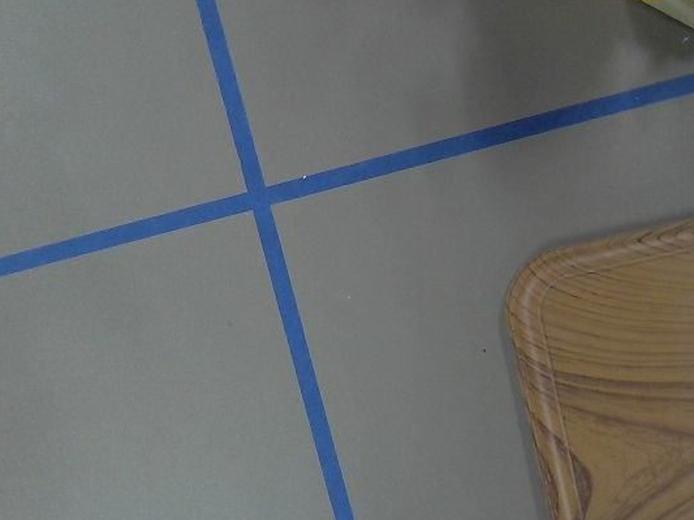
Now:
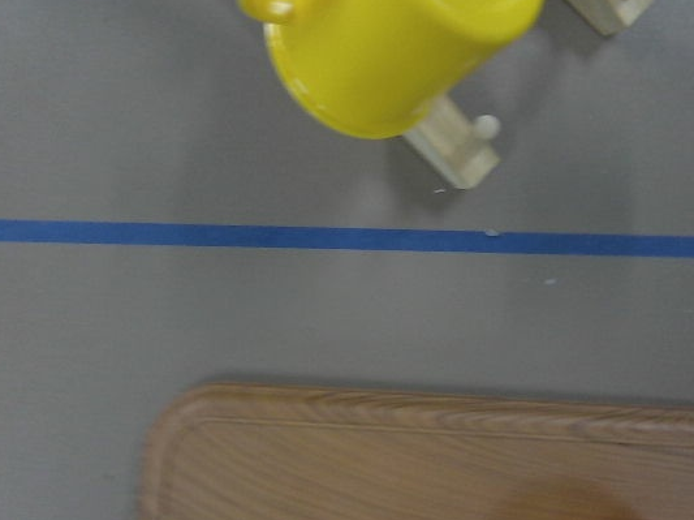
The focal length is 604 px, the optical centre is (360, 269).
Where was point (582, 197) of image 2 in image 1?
out of view
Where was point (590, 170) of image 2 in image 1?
out of view
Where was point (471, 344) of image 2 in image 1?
out of view
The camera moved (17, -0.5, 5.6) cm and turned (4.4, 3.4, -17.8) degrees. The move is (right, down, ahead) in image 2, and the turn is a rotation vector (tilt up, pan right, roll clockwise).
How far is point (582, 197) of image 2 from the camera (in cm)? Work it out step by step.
Match in image 1: out of view, so can't triangulate
Estimated depth ≈ 28.0 cm
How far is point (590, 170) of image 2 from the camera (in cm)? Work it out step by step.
Match in image 1: out of view, so can't triangulate
Estimated depth ≈ 28.1 cm
